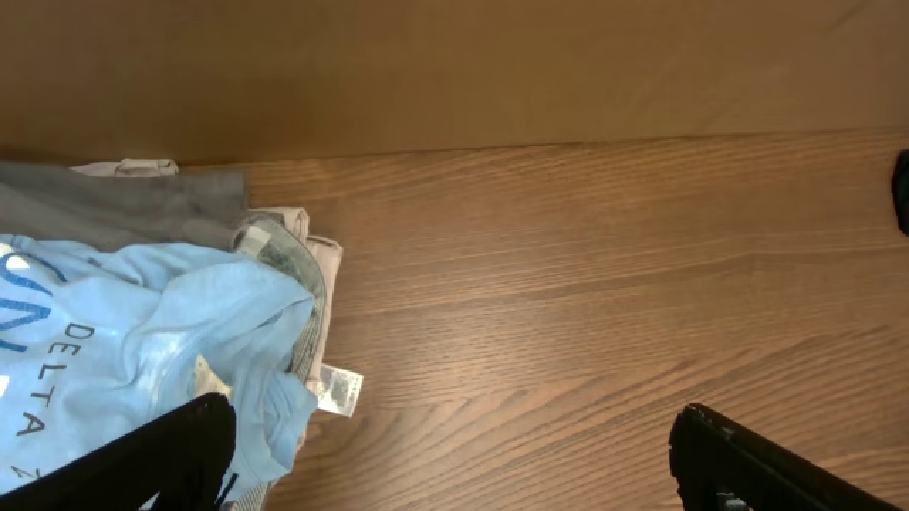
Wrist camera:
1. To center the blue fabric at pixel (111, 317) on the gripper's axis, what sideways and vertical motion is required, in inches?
left 8.3 inches; down 3.4 inches
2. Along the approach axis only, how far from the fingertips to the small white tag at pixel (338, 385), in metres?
0.237 metres
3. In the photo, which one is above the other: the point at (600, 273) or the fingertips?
the point at (600, 273)
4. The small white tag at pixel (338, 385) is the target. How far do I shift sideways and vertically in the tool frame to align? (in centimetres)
left 10.1 centimetres; down 20.3 centimetres
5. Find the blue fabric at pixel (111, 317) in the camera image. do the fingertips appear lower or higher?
lower
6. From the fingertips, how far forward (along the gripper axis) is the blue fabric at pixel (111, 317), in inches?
6.5 inches
